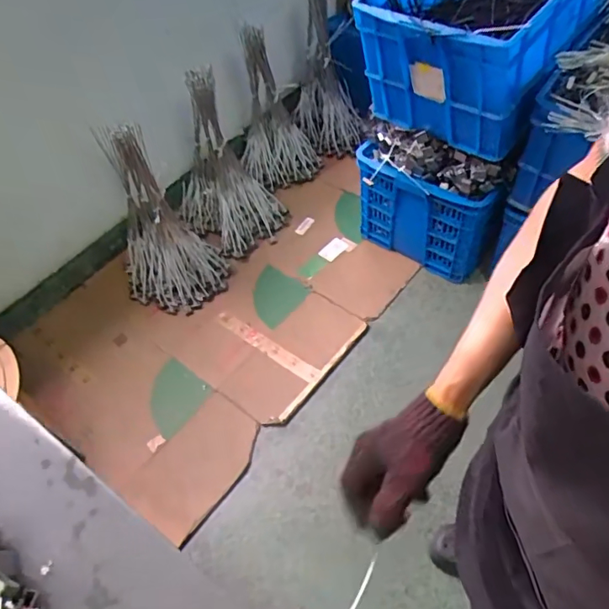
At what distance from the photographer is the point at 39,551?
21.36 inches

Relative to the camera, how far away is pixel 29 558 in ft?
1.764

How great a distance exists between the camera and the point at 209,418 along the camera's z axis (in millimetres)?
1470

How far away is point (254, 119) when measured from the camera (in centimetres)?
190.4

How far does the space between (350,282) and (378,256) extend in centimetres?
14.6

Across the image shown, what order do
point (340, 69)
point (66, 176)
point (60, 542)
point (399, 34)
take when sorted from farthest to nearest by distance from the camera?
point (340, 69) → point (66, 176) → point (399, 34) → point (60, 542)

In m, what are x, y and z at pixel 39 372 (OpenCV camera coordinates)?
(-0.813, 0.208, 1.572)

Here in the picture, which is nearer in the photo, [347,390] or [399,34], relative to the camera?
[399,34]

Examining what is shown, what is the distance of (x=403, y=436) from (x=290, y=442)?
972mm

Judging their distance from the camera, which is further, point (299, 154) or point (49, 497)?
point (299, 154)

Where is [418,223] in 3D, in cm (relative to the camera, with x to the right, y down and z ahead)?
(34.6, -24.6, 155.2)

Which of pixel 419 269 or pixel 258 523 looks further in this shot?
pixel 419 269

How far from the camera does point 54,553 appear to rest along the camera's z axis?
0.543 meters

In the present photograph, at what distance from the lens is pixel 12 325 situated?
165.2 centimetres

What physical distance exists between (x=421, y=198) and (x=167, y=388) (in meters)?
0.930

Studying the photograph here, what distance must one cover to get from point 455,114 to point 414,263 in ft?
1.945

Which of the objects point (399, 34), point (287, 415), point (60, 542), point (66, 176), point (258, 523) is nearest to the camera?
point (60, 542)

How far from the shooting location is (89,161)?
61.23 inches

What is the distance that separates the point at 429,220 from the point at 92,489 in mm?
1206

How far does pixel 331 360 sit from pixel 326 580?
0.591 meters

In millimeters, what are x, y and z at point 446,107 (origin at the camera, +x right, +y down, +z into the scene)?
(336, -468, 1212)

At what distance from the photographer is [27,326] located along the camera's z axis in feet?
5.506

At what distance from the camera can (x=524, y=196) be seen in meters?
1.288
